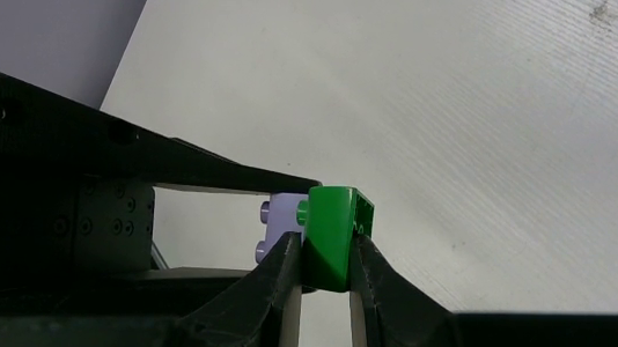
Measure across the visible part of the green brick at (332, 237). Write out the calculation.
Actual size: about 3.2 cm
Endpoints: (327, 289), (338, 187)
Size in pixels = sqrt((338 - 327)^2 + (289 - 187)^2) = 103 px
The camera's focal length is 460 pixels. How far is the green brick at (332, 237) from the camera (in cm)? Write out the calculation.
Distance = focal length * actual size / size in pixels = 460 * 3.2 / 103 = 14.3 cm
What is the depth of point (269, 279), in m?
0.101
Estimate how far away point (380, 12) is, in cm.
37.8
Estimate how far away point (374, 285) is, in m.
0.097
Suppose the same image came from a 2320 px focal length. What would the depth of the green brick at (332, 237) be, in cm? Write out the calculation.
Distance = focal length * actual size / size in pixels = 2320 * 3.2 / 103 = 72.1 cm
